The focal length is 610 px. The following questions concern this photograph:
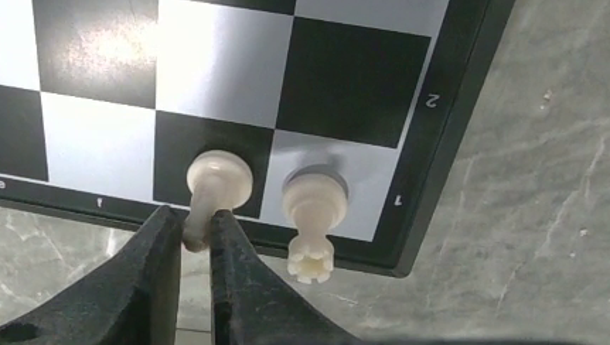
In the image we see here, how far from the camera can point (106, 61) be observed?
0.148 m

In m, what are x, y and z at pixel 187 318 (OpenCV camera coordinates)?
(-0.045, 0.056, 0.232)

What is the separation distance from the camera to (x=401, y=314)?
0.730 feet

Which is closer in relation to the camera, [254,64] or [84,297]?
[84,297]

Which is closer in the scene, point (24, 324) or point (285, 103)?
point (24, 324)

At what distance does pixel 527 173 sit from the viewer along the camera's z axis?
7.21 inches

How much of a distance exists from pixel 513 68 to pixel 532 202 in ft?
0.150

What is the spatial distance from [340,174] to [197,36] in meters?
0.053

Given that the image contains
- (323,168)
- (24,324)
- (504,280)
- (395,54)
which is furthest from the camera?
(504,280)

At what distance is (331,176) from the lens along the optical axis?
6.56 inches

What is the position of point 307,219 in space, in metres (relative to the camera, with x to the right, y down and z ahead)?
(0.000, 0.012, 0.159)

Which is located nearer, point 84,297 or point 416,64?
point 84,297

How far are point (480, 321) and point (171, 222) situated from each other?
0.134 meters

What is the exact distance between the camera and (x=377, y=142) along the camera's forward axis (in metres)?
0.159

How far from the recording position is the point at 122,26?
0.467 feet

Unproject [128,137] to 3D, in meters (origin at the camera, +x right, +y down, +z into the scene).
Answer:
(-0.048, -0.009, 0.162)

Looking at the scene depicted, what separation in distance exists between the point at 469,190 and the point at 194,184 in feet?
0.266

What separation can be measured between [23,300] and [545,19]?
0.680ft

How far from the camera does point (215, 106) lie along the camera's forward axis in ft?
0.509

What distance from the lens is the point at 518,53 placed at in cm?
16.1

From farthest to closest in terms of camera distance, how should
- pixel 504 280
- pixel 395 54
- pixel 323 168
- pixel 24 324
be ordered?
pixel 504 280
pixel 323 168
pixel 395 54
pixel 24 324

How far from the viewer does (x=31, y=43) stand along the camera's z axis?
145 millimetres

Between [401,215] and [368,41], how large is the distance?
5.3cm
